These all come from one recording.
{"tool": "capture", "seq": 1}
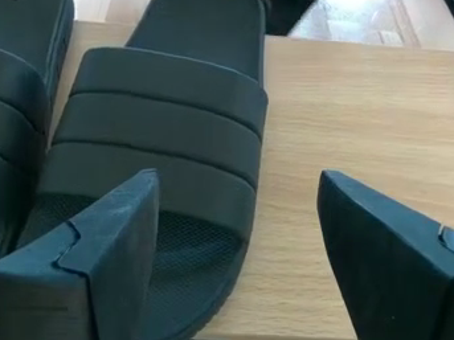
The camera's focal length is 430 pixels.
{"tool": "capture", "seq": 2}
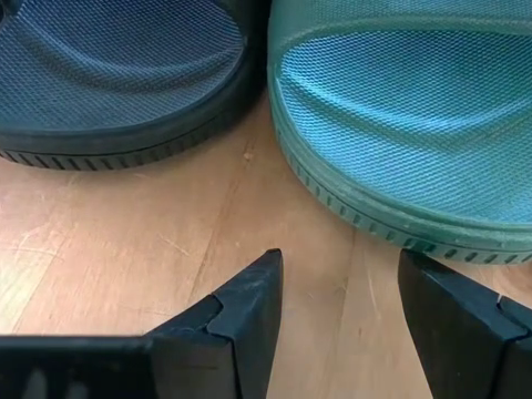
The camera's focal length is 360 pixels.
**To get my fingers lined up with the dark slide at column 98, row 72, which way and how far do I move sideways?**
Left by 7.9 cm

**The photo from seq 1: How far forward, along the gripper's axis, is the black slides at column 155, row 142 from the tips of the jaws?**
6.1 cm

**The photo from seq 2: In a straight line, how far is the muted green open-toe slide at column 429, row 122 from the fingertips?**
5.2 cm

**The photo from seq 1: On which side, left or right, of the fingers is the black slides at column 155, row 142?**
Left

